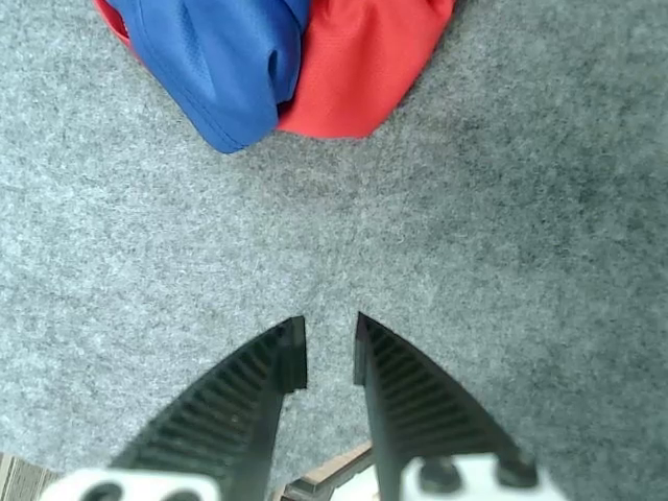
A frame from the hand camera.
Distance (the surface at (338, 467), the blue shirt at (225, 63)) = 7.6 inches
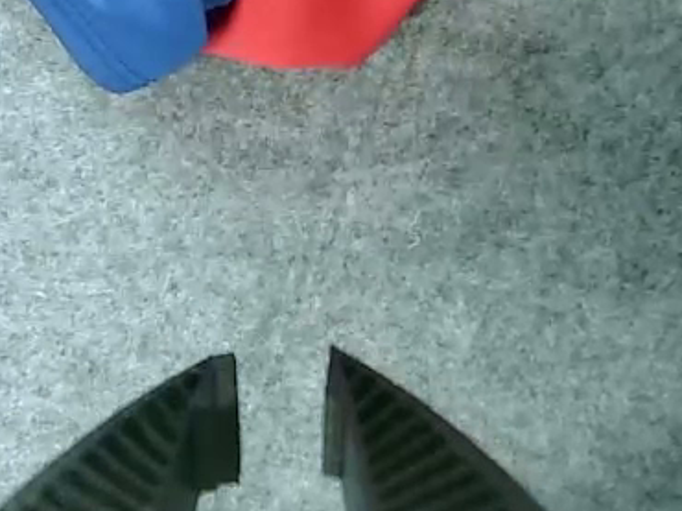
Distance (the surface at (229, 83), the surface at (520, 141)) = 3.1 inches
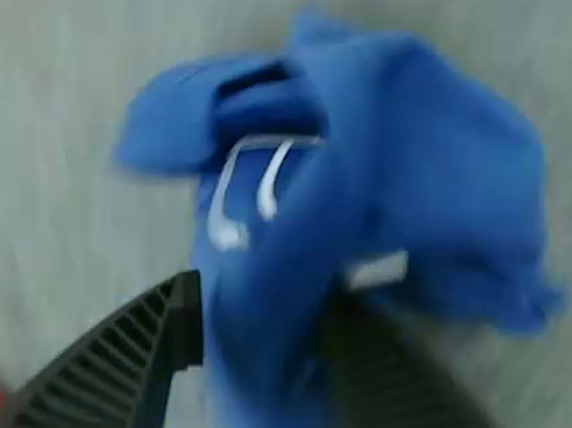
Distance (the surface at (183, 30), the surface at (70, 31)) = 2.8 inches
